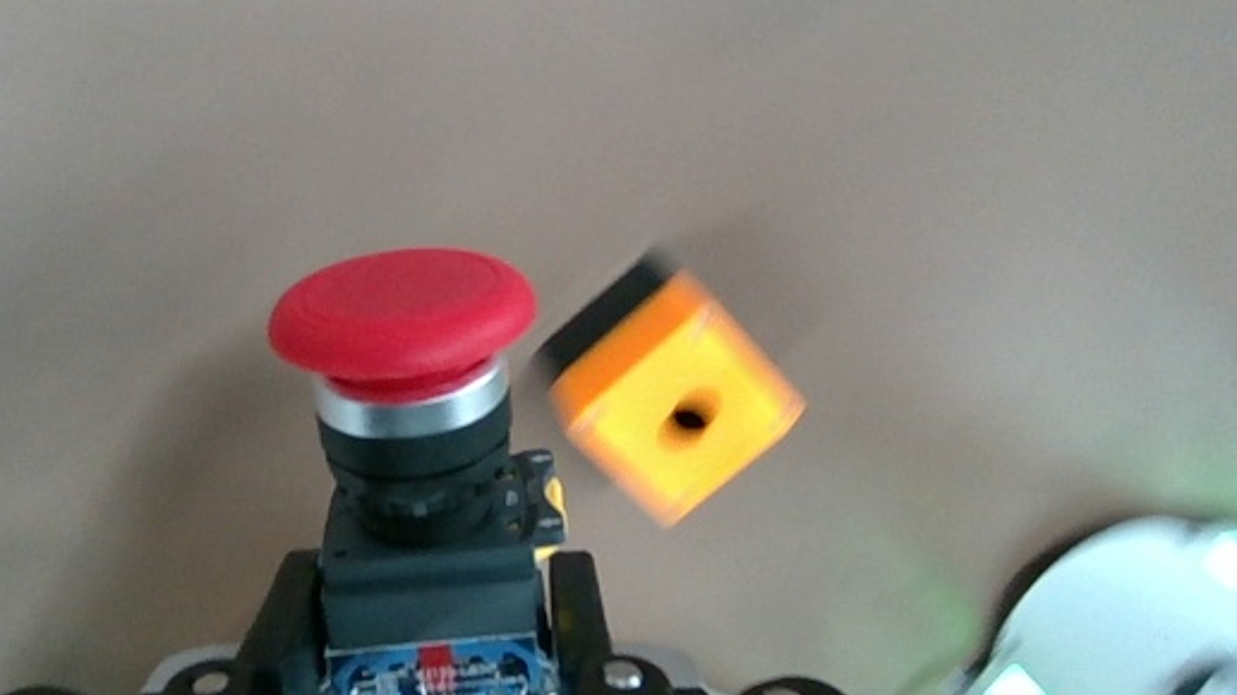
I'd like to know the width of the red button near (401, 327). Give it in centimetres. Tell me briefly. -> 3.8 cm, roughly.
